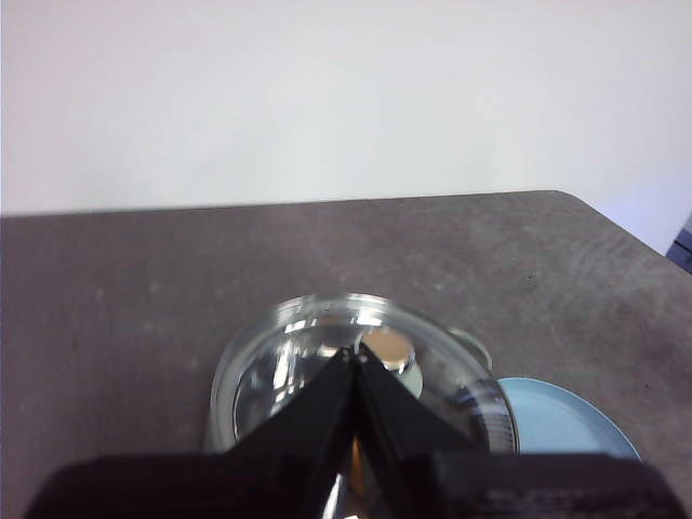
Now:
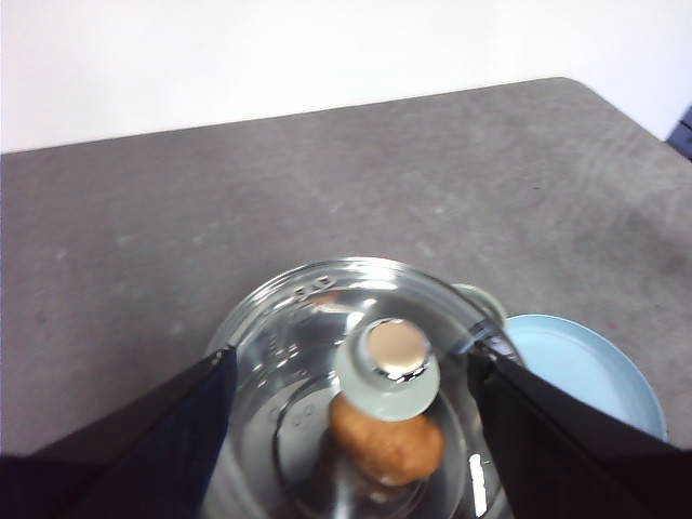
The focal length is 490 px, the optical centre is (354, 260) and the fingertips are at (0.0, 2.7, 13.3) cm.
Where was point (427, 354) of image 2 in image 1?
[414, 358]
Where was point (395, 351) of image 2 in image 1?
[386, 351]
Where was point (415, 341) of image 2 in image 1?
[404, 346]
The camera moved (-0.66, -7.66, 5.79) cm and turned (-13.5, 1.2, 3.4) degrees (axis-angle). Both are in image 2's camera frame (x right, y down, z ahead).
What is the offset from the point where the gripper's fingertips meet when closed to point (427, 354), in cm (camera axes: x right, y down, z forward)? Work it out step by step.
In image 1: (414, 358)
Lens distortion: small
Without the rotation = (414, 358) rotated by (13.5, -1.2, -3.4) degrees = (405, 238)
Disparity in y = 238 - 354 = -116 px
Pixels from centre = 238 - 260 = -22 px
Depth = (focal length · move down - pixels from centre · move ahead) / disparity = (490 · (-7.66) - (-22) · 5.79) / (-116) = (-3753.4 - (-127.38)) / (-116) = -3626.02 / (-116) = 31.3 cm
Right of the camera = (x - centre x) · depth / focal length = (427 - 354) · 31.3 / 490 = 4.7 cm
Down from the camera = (y - centre y) · depth / focal length = (354 - 260) · 31.3 / 490 = 6.0 cm
Offset = (right, down, depth) - fingertips = (4.7, 6.0, 31.3) - (0.0, 2.7, 13.3) = (4.7, 3.3, 18.0) cm
Would the fingertips close on that exact spot? no
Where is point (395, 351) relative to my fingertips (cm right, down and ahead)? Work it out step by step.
In image 1: (386, 351)
Lens distortion: small
Without the rotation = (386, 351) rotated by (13.5, -1.2, -3.4) degrees = (377, 233)
Disparity in y = 233 - 351 = -118 px
Pixels from centre = 233 - 260 = -27 px
Depth = (focal length · move down - pixels from centre · move ahead) / disparity = (490 · (-7.66) - (-27) · 5.79) / (-118) = (-3753.4 - (-156.33)) / (-118) = -3597.07 / (-118) = 30.5 cm
Right of the camera = (x - centre x) · depth / focal length = (395 - 354) · 30.5 / 490 = 2.6 cm
Down from the camera = (y - centre y) · depth / focal length = (351 - 260) · 30.5 / 490 = 5.7 cm
Offset = (right, down, depth) - fingertips = (2.6, 5.7, 30.5) - (0.0, 2.7, 13.3) = (2.6, 3.0, 17.2) cm
Would the fingertips close on that exact spot? no
